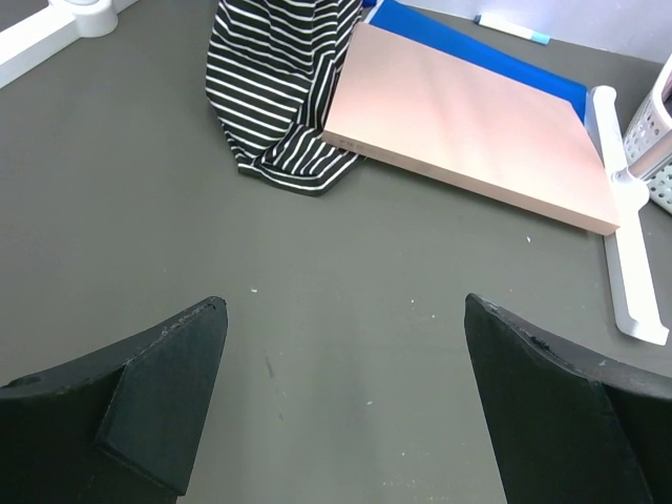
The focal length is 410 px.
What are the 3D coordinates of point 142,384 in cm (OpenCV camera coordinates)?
(-4.4, 2.9, 8.9)

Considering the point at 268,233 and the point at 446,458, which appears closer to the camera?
the point at 446,458

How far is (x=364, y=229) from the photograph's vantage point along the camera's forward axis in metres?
0.37

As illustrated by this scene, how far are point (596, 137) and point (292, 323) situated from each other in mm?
446

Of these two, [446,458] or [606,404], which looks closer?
[606,404]

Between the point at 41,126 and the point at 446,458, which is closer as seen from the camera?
the point at 446,458

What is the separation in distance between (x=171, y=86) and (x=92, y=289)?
22.3 centimetres

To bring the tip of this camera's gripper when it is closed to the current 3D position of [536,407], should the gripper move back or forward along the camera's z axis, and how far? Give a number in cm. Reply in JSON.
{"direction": "back", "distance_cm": 5.7}

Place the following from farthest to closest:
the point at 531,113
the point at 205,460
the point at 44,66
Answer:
the point at 531,113, the point at 44,66, the point at 205,460

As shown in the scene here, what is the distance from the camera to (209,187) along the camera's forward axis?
35.4cm

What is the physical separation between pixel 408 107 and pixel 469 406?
11.16 inches

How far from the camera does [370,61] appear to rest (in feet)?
1.46

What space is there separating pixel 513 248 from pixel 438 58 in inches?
10.37

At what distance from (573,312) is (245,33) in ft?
1.23

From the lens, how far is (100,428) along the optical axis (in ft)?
0.24

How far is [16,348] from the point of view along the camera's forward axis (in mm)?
258

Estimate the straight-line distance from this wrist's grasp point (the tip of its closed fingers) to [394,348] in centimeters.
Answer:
18.2

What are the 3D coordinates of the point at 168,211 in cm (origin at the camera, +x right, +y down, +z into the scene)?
(-14.1, -3.4, 33.3)

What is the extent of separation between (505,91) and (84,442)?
550 millimetres

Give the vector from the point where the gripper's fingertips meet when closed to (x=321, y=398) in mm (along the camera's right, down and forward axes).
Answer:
(-15, 83, 137)

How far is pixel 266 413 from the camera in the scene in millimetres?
273

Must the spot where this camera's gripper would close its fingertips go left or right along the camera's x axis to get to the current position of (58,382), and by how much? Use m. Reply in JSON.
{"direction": "left", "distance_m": 0.052}

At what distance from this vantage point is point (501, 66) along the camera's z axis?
561mm

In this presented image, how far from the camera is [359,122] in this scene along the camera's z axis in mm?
379

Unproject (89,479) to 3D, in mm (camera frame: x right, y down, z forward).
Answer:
(-45, 41, 73)

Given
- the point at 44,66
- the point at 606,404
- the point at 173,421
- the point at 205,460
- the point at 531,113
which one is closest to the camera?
the point at 606,404

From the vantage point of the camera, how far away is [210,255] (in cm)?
32.2
